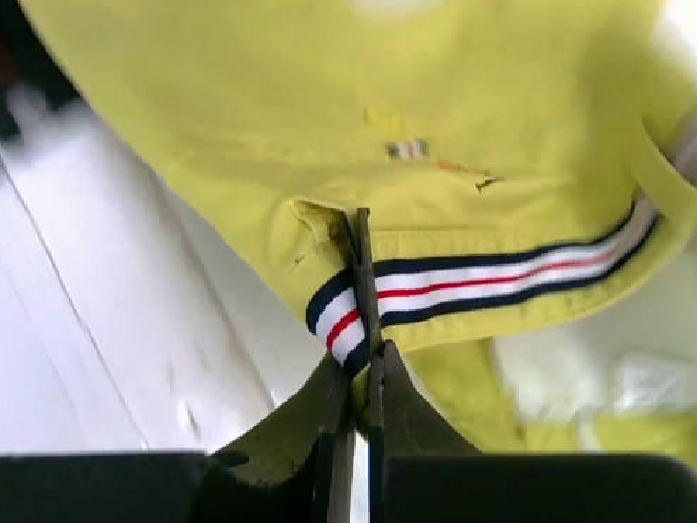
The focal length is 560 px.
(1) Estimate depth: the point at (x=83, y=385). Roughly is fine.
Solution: 16 inches
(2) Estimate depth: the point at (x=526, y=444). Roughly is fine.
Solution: 13 inches
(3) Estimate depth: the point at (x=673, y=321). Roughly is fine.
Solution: 13 inches
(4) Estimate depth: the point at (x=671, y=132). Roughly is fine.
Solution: 12 inches
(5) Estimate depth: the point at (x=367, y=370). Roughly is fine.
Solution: 5 inches
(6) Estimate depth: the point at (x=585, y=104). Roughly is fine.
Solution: 14 inches
